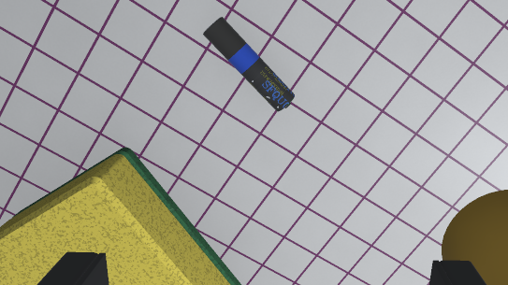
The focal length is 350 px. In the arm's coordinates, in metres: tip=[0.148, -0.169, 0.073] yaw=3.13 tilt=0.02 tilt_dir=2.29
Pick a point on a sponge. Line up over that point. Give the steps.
Sponge: at (131, 238)
Going straight down, the gripper lands at: (276, 188)
Gap right in the picture ≈ -0.055 m
Gap up in the picture ≈ -0.006 m
Picture right, in the arm's axes = (cos(yaw), sin(yaw)) = (cos(3.13), sin(3.13)) = (-1.000, 0.012)
Picture up, in the arm's axes = (-sin(yaw), cos(yaw)) = (-0.012, -1.000)
Move = gap right × picture right + gap up × picture up = -0.055 × (-1.000, 0.012) + (-0.006) × (-0.012, -1.000) = (0.055, 0.005) m
Goal = tip + move = (0.148, -0.169) + (0.055, 0.005) = (0.203, -0.164) m
Distance to move = √(0.055² + 0.005²) = 0.055 m
Lined up before moving (within 0.02 m)? 0.055 ≥ 0.02, so no
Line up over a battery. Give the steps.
Battery: at (249, 64)
Going straight down, the gripper lands at: (276, 188)
Gap right in the picture ≈ -0.012 m
Gap up in the picture ≈ 0.062 m
Picture right, in the arm's axes = (cos(yaw), sin(yaw)) = (cos(3.13), sin(3.13)) = (-1.000, 0.012)
Picture up, in the arm's axes = (-sin(yaw), cos(yaw)) = (-0.012, -1.000)
Move = gap right × picture right + gap up × picture up = -0.012 × (-1.000, 0.012) + 0.062 × (-0.012, -1.000) = (0.011, -0.062) m
Goal = tip + move = (0.148, -0.169) + (0.011, -0.062) = (0.159, -0.231) m
Distance to move = √(0.011² + (-0.062)²) = 0.063 m
Lined up before moving (within 0.02 m)? 0.063 ≥ 0.02, so no
